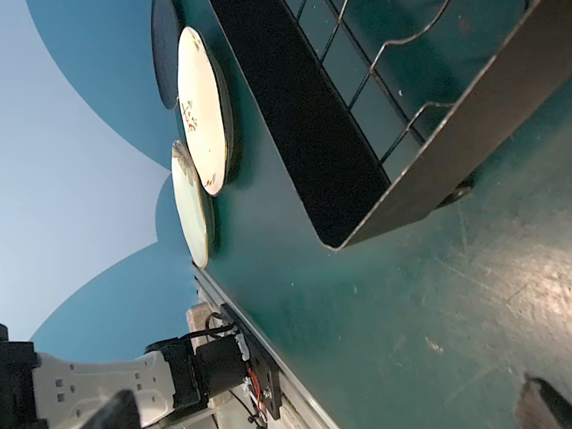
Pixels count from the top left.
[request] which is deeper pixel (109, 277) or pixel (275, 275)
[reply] pixel (109, 277)
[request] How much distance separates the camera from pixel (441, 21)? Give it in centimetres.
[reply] 18.0
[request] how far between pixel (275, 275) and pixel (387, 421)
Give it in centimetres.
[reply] 18.6
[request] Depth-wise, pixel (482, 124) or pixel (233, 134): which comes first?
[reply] pixel (482, 124)
